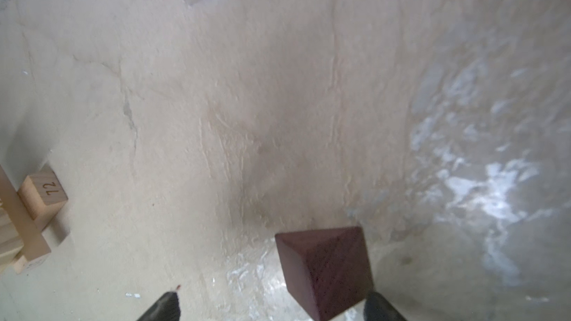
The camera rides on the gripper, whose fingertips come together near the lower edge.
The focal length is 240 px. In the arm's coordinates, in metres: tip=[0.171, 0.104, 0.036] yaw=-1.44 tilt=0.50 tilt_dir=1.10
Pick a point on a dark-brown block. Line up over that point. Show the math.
Dark-brown block: pixel (325, 272)
Going straight down, the gripper lands at: (286, 281)
Error right in the picture ≈ 0.020 m
Error up in the picture ≈ 0.015 m
Picture right, in the arm's axes = (cos(yaw), sin(yaw)) = (cos(-1.44), sin(-1.44)) = (0.130, -0.991)
Picture up, in the arm's axes = (-sin(yaw), cos(yaw)) = (0.991, 0.130)
Move = error right × picture right + error up × picture up = 0.020 × (0.130, -0.991) + 0.015 × (0.991, 0.130) = (0.017, -0.018) m
Target = tip + move = (0.171, 0.104) + (0.017, -0.018) = (0.188, 0.086) m
Distance to move = √(0.017² + (-0.018)²) = 0.025 m
Already lined up (within 0.02 m)? 0.025 ≥ 0.02, so no
